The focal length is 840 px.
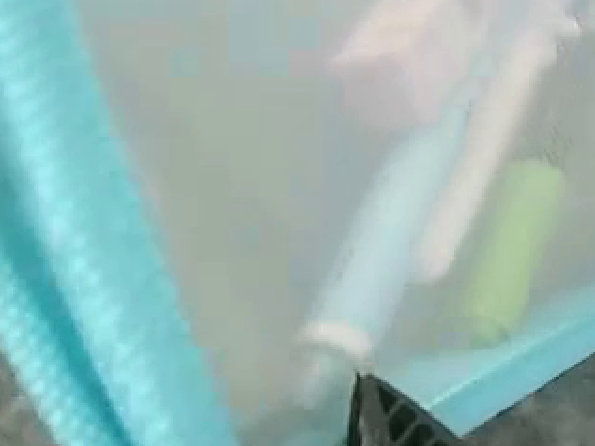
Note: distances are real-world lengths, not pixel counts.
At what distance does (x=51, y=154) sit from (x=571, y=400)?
0.167m

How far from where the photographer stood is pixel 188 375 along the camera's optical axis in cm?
9.0

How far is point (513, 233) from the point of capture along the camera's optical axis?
21.6 cm

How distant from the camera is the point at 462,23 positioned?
21.8cm

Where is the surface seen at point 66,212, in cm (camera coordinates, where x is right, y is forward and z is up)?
(-2.2, 8.5, 0.1)

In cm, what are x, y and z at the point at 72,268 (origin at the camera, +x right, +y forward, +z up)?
(-2.2, 8.5, -0.5)

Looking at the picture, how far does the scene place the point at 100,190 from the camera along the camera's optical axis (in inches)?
3.41

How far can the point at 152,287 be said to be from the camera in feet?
0.291

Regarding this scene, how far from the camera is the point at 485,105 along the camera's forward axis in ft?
0.712

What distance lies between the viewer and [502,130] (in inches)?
8.57

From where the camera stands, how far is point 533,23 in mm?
225

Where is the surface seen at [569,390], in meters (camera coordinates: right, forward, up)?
(0.071, 0.213, -0.044)

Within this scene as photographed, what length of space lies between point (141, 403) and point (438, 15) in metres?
0.156

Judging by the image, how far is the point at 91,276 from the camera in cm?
8.5
